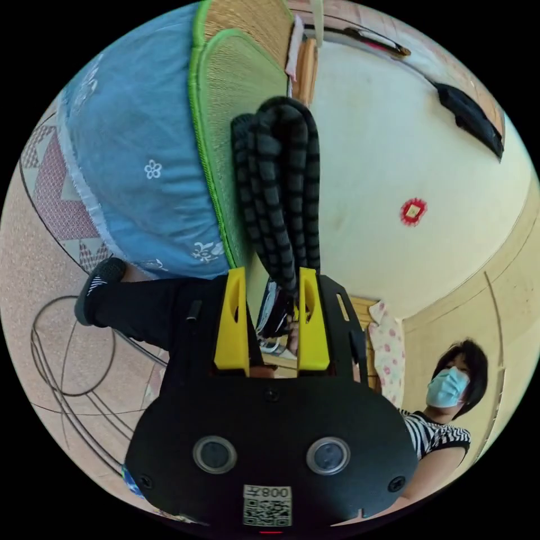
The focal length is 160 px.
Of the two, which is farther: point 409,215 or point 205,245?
point 409,215

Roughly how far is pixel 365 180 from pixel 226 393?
4.348 feet

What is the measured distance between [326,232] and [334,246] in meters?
0.198

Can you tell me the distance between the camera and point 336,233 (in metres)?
1.354

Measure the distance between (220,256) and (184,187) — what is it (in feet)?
0.686

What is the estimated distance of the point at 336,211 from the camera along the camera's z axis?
3.864ft

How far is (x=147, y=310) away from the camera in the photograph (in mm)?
369

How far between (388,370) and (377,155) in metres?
2.465

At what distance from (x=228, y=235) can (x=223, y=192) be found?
11.5cm

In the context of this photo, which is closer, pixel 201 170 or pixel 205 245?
pixel 201 170

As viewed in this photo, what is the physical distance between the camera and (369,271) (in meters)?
1.667

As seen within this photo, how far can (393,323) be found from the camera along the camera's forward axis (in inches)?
80.45

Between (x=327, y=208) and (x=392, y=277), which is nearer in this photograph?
(x=327, y=208)

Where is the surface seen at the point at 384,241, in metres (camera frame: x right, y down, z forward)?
(1.093, -0.340, 1.292)

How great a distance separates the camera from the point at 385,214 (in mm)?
1072

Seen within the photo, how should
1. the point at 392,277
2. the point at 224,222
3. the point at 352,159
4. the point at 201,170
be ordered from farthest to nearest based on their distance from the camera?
the point at 392,277 → the point at 352,159 → the point at 224,222 → the point at 201,170

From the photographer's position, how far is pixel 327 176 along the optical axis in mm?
959

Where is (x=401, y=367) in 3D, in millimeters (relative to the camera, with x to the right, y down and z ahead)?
(1919, 1361, 1623)

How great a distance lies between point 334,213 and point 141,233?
1.294 m

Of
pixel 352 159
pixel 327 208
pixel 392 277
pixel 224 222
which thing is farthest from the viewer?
pixel 392 277

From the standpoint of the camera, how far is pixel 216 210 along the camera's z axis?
0.307m

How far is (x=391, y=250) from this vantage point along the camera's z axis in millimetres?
1357

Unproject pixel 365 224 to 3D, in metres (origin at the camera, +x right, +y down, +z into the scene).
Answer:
(0.824, -0.450, 1.208)
